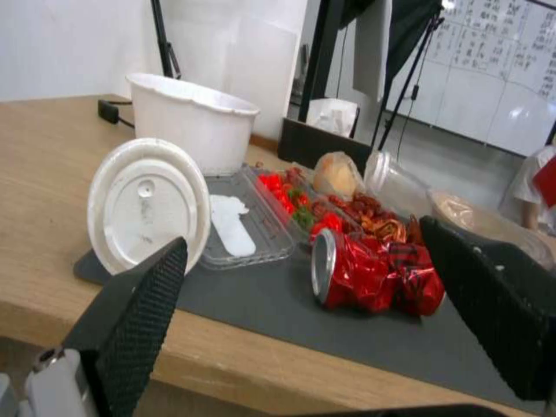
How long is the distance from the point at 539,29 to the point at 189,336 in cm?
309.7

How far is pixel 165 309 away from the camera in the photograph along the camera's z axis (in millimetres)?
98

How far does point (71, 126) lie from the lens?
48.8cm

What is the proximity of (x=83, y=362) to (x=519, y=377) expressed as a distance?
0.358 feet

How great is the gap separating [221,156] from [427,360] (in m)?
0.34

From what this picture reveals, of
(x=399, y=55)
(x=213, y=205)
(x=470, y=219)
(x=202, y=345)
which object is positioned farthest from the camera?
(x=399, y=55)

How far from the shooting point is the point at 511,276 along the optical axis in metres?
0.08

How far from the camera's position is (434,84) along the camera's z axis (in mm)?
2323

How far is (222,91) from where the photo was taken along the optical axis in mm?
756

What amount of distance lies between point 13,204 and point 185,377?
0.769 feet

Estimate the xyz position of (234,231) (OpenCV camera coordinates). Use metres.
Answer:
(-0.051, 0.017, 0.330)

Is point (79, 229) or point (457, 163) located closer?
point (79, 229)

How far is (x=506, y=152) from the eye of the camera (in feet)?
8.08

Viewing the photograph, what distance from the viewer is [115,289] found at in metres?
0.08

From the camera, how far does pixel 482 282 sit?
85mm

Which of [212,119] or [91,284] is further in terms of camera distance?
[212,119]

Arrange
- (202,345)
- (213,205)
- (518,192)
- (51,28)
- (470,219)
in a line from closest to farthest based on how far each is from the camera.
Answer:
(202,345)
(213,205)
(470,219)
(51,28)
(518,192)

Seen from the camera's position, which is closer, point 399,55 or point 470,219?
point 470,219

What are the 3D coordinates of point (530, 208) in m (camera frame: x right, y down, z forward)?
(1.544, -0.022, 1.715)

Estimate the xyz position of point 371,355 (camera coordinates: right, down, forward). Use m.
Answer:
(0.077, 0.089, 0.235)

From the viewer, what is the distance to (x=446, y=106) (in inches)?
93.07

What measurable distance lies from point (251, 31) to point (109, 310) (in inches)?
28.29

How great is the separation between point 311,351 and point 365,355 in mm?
48
